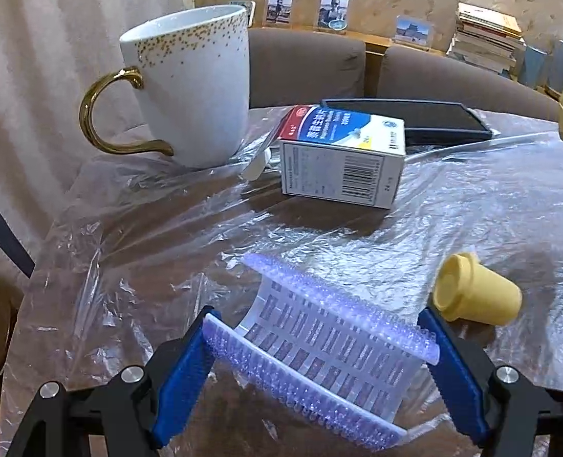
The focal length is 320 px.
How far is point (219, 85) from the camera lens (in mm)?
189

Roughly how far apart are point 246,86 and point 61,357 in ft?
0.723

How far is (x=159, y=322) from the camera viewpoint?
0.517 feet

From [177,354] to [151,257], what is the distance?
11.8 centimetres

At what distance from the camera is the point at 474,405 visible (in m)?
0.058

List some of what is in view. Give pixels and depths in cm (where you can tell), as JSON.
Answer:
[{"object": "yellow bottle cap", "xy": [477, 292], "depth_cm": 12.4}, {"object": "medicine box", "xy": [344, 156], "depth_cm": 18.0}, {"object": "white mug", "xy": [193, 85], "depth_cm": 17.9}, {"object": "translucent purple plastic tray insert", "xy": [321, 355], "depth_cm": 8.2}, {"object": "film-covered table", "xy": [499, 218]}]

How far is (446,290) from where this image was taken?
0.465ft

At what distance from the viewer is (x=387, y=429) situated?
0.205 ft

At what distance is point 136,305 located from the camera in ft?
0.543

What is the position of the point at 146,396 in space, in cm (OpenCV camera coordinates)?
(-3.6, 4.2, 6.7)

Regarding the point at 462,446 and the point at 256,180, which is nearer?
the point at 462,446

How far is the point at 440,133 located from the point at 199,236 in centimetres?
21.5

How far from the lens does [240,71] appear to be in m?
0.197

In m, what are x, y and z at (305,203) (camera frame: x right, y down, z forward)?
(0.016, -0.017, 0.210)

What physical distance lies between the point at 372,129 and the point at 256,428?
0.182 metres

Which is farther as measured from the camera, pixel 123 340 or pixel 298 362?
pixel 123 340

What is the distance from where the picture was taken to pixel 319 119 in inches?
7.78

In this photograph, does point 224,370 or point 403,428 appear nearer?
point 403,428
